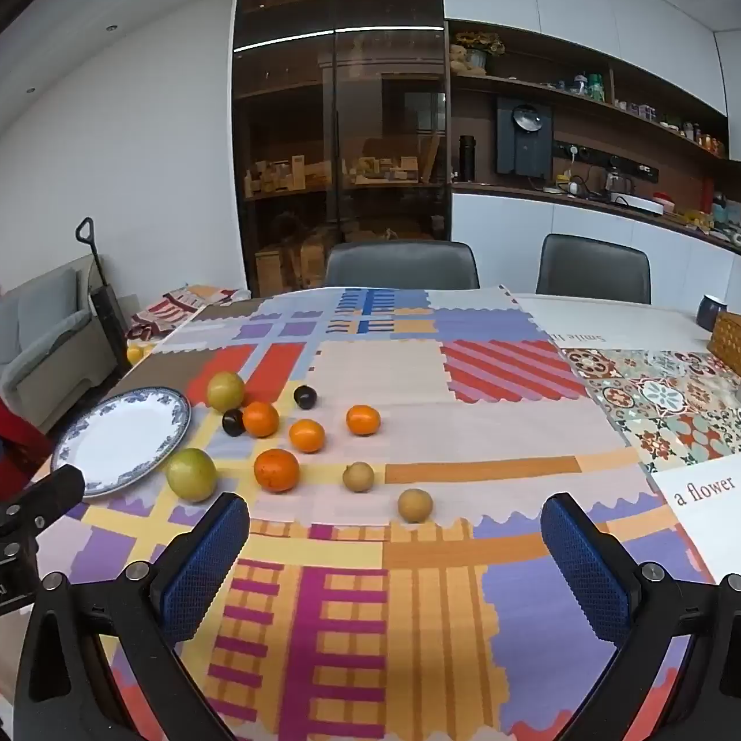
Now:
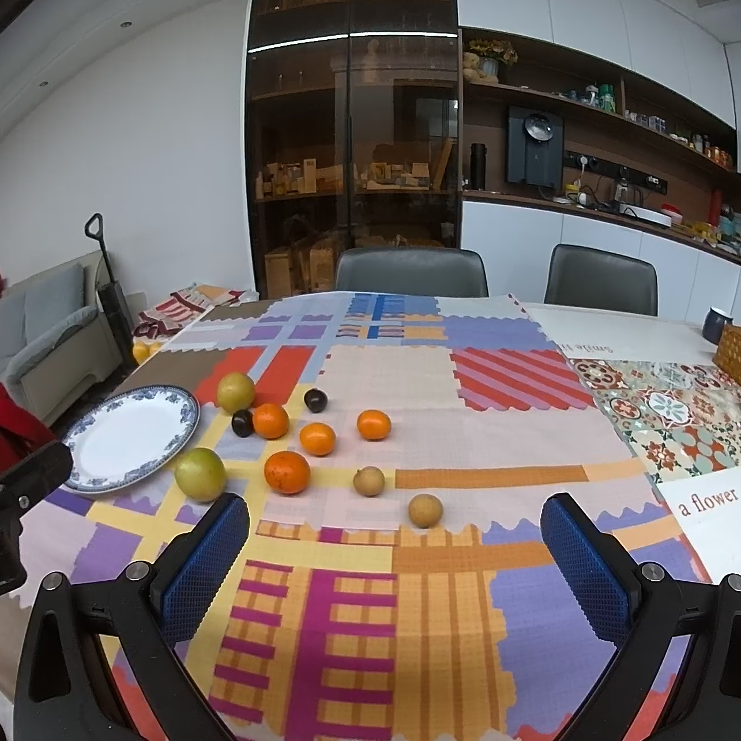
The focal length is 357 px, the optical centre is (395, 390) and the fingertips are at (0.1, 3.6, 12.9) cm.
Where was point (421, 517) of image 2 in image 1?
[411, 512]
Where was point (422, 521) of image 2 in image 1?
[412, 515]
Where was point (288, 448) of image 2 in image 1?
[277, 446]
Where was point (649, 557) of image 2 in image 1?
[647, 554]
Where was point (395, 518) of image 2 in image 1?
[385, 514]
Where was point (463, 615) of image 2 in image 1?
[455, 610]
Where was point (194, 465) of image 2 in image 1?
[184, 466]
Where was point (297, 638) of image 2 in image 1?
[289, 636]
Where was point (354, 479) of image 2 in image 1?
[344, 475]
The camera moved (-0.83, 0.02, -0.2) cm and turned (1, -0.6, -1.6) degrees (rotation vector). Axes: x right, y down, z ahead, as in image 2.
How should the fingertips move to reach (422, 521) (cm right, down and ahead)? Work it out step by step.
In image 1: (412, 515)
Lens distortion: too large to triangulate
Estimated depth: about 26.7 cm
Right of the camera: about 2.1 cm
Down from the camera: about 10.3 cm
From the fingertips = (right, down, depth) - fingertips = (2.1, 10.3, 26.7) - (0.1, 3.6, 12.9) = (2.0, 6.7, 13.8) cm
If I closed now, would that point be between the fingertips? no
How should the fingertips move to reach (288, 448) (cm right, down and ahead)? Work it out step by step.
In image 1: (277, 446)
Lens distortion: small
Without the rotation = (277, 446) rotated by (-1, 0.6, 1.6) degrees = (279, 449)
Disparity in x = 279 - 288 = -9 px, too small to triangulate
Estimated depth: about 35.3 cm
Right of the camera: about -11.1 cm
Down from the camera: about 6.1 cm
From the fingertips = (right, down, depth) - fingertips = (-11.1, 6.1, 35.3) - (0.1, 3.6, 12.9) = (-11.2, 2.5, 22.4) cm
If I closed now, would that point be between the fingertips? no
